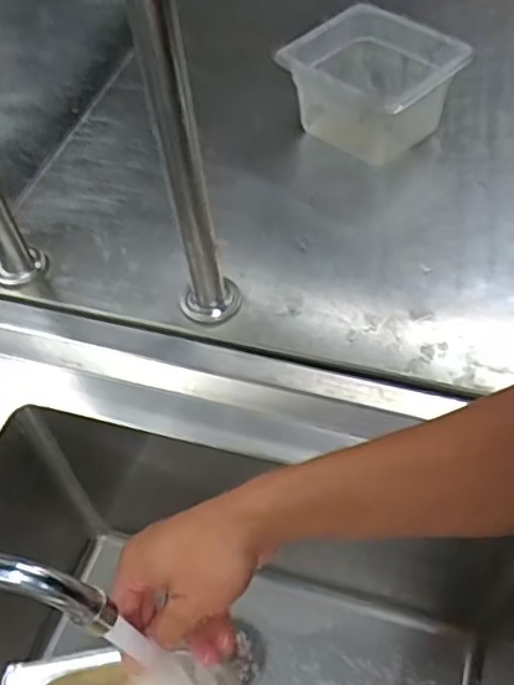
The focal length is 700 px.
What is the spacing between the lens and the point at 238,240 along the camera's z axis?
75.4 cm

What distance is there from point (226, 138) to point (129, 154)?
0.397ft

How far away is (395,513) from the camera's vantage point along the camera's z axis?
38.7cm

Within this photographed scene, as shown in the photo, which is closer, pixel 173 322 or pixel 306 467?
pixel 306 467

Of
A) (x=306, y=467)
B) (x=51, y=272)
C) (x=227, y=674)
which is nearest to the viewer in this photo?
(x=306, y=467)

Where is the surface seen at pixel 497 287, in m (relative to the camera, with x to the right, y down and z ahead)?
(0.235, -0.052, 0.689)

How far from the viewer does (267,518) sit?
39.9cm

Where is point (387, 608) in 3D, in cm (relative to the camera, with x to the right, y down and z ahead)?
(15.3, 31.3, 79.3)

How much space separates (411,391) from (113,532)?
17.99 inches

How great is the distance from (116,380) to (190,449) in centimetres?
10.3

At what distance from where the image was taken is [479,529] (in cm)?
39.0

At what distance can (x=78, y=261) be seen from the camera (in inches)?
30.06

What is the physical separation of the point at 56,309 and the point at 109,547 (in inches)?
13.30

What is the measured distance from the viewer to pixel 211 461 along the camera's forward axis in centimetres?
64.7

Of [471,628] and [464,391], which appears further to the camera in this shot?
[471,628]

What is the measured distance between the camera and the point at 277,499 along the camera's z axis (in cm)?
39.9

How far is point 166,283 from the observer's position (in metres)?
0.724

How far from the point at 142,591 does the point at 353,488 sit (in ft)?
0.520

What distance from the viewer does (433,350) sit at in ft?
2.131

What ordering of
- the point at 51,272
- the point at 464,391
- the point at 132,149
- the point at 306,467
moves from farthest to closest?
1. the point at 132,149
2. the point at 51,272
3. the point at 464,391
4. the point at 306,467

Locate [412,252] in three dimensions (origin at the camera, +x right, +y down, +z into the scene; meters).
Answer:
(0.161, -0.090, 0.732)

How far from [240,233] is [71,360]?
0.217 m

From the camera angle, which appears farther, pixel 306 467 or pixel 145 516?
pixel 145 516
